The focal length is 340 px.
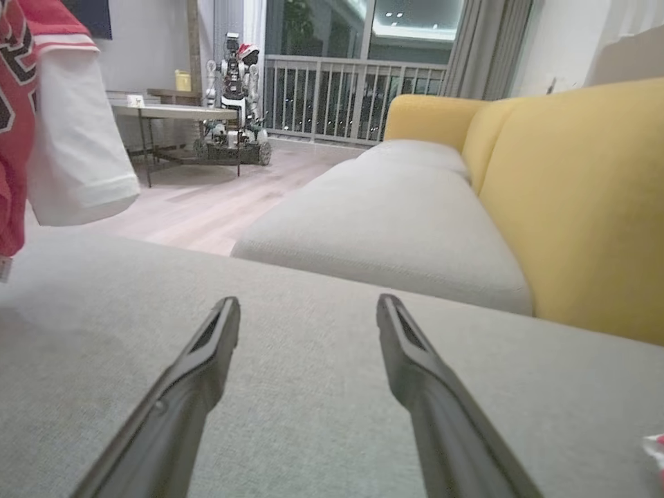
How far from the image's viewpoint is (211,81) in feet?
9.487

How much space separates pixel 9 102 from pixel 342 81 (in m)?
4.130

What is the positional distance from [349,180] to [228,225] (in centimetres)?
84.4

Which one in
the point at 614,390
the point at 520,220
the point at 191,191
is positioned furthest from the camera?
the point at 191,191

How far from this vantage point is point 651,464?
230mm

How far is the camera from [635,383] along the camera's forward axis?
317 mm

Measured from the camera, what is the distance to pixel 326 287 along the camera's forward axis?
1.366 ft

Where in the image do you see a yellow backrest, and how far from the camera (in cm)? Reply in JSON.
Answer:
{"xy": [620, 194], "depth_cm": 49.5}

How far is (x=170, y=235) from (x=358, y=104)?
10.197ft

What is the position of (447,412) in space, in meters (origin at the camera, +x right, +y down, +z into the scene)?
(0.023, 0.033, 0.068)

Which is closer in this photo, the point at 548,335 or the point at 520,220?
the point at 548,335

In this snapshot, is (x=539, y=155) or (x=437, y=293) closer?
(x=437, y=293)

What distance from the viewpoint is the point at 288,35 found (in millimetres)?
4058

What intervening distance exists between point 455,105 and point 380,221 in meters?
2.320

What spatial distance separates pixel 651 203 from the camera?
46.8 centimetres

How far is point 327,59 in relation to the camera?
12.938 ft

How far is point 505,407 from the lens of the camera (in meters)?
0.260

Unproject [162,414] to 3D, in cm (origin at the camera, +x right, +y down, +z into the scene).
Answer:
(-3.4, 3.3, 6.3)
